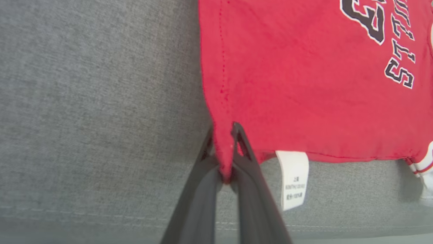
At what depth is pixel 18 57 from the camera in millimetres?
92

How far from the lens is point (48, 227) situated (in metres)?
0.11

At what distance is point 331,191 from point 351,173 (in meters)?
0.03

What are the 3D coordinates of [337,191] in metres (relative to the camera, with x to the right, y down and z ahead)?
(0.116, 0.067, 0.200)

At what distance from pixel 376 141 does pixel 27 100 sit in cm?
27.3

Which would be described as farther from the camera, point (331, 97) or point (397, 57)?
point (397, 57)

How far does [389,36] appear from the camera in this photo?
0.752 feet

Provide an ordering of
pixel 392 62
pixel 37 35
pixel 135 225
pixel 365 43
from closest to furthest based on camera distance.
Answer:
pixel 37 35, pixel 135 225, pixel 365 43, pixel 392 62

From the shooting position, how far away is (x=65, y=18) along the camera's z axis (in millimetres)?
99

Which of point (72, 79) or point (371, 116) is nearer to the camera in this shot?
point (72, 79)

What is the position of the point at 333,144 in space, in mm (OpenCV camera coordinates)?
(102, 19, 181)

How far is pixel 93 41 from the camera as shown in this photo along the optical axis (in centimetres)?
10.4

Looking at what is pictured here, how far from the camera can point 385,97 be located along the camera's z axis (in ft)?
0.72

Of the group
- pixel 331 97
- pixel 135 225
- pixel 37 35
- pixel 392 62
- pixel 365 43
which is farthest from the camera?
pixel 392 62

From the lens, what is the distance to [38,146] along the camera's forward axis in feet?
0.33

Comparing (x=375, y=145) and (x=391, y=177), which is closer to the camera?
(x=375, y=145)

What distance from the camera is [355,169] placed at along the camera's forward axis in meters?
0.20

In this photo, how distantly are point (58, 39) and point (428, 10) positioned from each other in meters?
0.48

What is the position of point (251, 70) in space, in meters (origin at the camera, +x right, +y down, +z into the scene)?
(0.023, -0.035, 0.141)

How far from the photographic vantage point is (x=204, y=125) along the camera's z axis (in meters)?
0.13

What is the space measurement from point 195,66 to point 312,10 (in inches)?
4.63

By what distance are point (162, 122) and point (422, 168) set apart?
0.30 meters

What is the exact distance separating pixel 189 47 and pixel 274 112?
0.07 m
